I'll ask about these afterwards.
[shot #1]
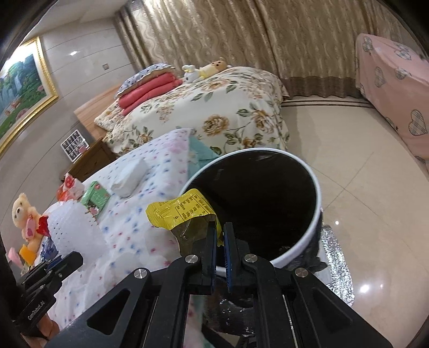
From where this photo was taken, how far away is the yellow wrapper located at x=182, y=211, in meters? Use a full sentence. From where the picture was taken, the yellow wrapper located at x=182, y=211 is about 0.119 m away.
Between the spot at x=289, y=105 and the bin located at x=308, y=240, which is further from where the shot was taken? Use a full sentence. In terms of distance to the camera, between the bin located at x=308, y=240 and the spot at x=289, y=105 the larger belongs to the spot at x=289, y=105.
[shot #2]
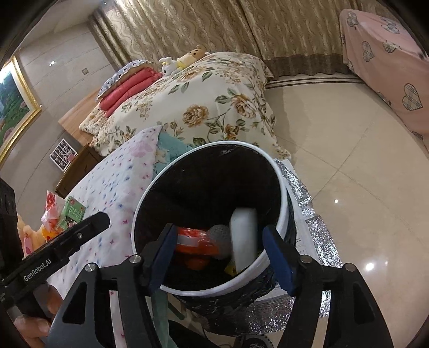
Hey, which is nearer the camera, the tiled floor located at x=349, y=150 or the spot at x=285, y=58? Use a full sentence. Of the spot at x=285, y=58 and the tiled floor located at x=349, y=150, the one nearer the lens is the tiled floor located at x=349, y=150.
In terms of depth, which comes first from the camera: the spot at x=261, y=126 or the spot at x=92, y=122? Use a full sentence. Between the spot at x=261, y=126 and the spot at x=92, y=122, the one that comes first in depth is the spot at x=261, y=126.
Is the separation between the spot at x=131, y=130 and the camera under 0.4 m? No
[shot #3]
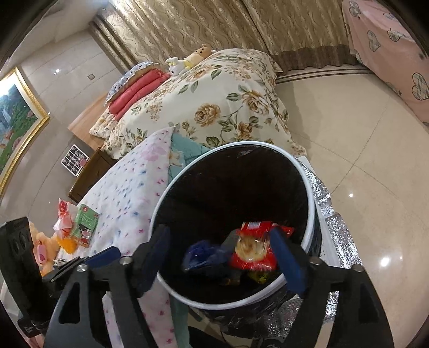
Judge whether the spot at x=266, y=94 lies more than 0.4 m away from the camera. Yes
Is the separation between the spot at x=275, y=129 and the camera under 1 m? Yes
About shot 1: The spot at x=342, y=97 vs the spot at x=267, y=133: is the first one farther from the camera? Yes
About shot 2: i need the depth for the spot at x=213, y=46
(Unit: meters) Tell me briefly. The spot at x=213, y=46 is at a depth of 1.308 m.
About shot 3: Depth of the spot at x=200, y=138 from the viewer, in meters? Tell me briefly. The depth of the spot at x=200, y=138 is 0.908 m.
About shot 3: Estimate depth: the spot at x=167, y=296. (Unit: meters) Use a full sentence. The camera is separated from the spot at x=167, y=296 by 0.150 m.
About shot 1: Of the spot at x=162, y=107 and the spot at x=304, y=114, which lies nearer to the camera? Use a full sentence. Looking at the spot at x=162, y=107 and the spot at x=304, y=114, the camera sits closer to the spot at x=162, y=107.
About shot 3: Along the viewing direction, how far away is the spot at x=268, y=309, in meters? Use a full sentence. The camera sees the spot at x=268, y=309 at a depth of 0.111 m.
